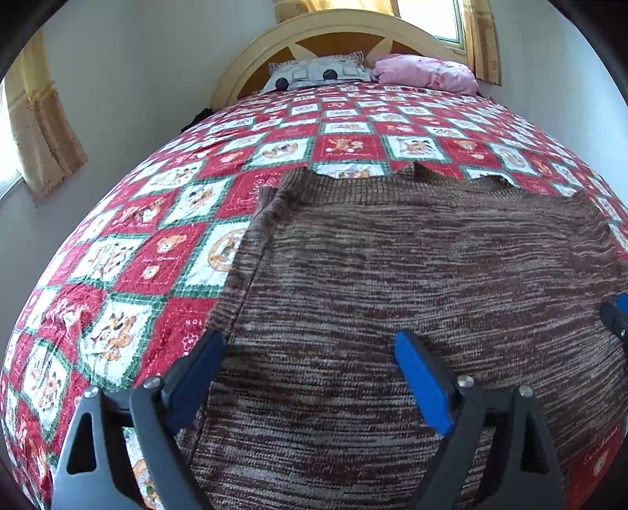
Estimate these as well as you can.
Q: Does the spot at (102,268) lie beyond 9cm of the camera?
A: yes
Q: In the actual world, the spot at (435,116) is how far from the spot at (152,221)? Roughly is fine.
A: 59cm
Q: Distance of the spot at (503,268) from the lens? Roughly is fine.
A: 12cm
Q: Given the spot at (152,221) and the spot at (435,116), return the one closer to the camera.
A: the spot at (152,221)
